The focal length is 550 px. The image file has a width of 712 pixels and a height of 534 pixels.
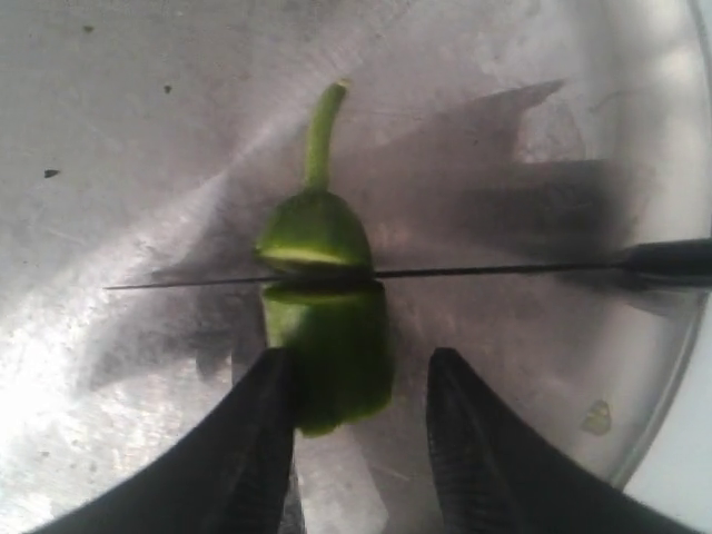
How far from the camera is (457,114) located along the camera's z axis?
5.63 inches

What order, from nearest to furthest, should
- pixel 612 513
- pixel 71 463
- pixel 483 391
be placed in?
pixel 612 513, pixel 483 391, pixel 71 463

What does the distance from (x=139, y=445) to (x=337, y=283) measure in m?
0.060

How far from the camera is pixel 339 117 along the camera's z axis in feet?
0.452

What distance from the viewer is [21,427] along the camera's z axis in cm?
12.4

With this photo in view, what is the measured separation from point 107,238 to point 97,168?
1.6cm

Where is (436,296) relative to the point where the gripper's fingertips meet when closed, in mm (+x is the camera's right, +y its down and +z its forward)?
(20, -18, 21)

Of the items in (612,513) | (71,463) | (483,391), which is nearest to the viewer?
(612,513)

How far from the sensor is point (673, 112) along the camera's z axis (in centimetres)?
15.4

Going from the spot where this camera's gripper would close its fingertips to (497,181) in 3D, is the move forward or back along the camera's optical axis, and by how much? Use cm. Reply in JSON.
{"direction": "forward", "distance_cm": 2.5}

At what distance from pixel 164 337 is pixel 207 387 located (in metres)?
0.016

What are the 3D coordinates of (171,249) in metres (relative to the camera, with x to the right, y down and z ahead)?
(-0.043, 0.002, 0.130)

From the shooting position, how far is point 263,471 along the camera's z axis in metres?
0.088

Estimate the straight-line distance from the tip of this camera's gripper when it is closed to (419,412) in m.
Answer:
0.028

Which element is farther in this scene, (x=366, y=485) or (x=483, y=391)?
(x=366, y=485)

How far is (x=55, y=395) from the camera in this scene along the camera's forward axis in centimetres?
12.5

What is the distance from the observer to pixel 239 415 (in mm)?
88

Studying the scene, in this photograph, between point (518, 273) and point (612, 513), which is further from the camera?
point (518, 273)

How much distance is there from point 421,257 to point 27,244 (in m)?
0.092

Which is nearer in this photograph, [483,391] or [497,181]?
[483,391]

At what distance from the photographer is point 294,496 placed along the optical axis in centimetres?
13.4

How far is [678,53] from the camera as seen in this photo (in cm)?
15.4

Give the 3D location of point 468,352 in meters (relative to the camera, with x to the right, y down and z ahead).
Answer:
(0.030, 0.028, 0.143)

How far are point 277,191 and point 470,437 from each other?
7.5 cm

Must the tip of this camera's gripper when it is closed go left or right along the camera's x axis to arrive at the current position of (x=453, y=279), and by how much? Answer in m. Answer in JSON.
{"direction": "right", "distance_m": 0.024}

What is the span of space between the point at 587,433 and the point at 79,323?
0.131 metres

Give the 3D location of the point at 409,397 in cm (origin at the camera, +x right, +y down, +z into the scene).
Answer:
(1.4, 4.0, 14.0)
